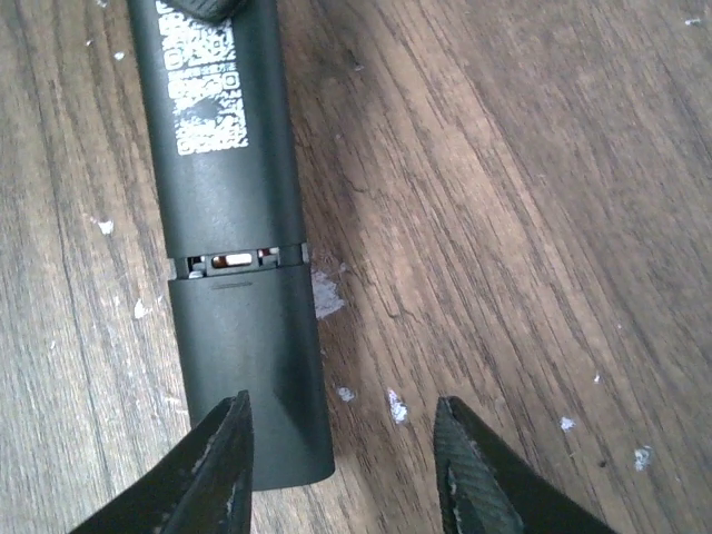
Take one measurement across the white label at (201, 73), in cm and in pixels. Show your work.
Physical size ~ 1.8 cm
Edge pixels: (168, 78), (236, 68)
Apparent size = sqrt((236 - 168)**2 + (78 - 68)**2) = 69 px
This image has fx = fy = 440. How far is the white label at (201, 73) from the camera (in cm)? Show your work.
Depth = focal length * physical size / apparent size = 440 * 1.8 / 69 = 11.5 cm
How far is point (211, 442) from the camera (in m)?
0.072
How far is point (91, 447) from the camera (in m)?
0.136
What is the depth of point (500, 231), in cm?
14.7
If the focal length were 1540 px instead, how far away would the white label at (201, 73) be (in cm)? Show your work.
Depth = focal length * physical size / apparent size = 1540 * 1.8 / 69 = 40.2 cm
